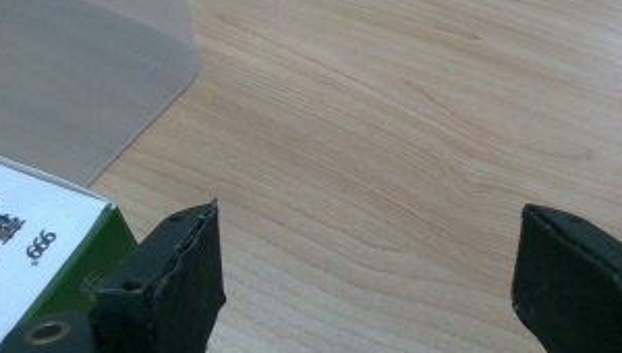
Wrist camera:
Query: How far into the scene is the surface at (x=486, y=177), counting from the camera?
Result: 203 mm
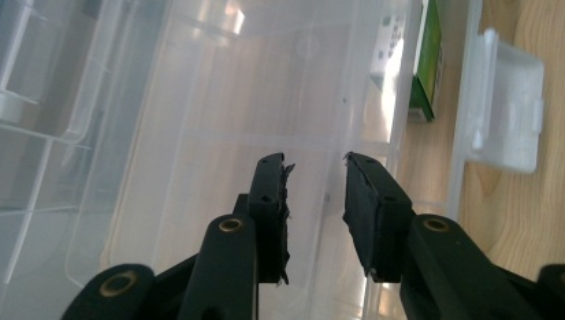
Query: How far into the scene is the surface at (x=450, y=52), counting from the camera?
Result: 248 mm
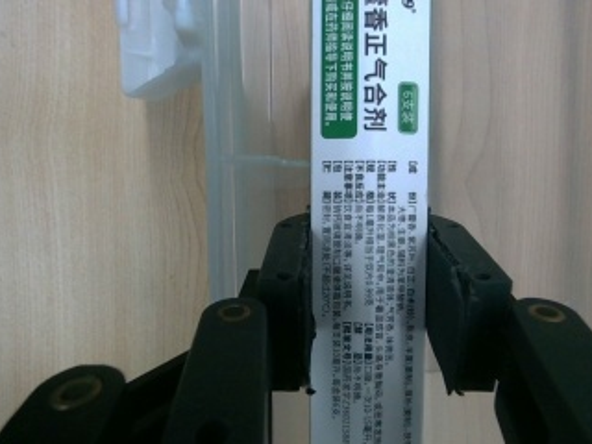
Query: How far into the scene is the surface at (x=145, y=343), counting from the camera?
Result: 197 mm
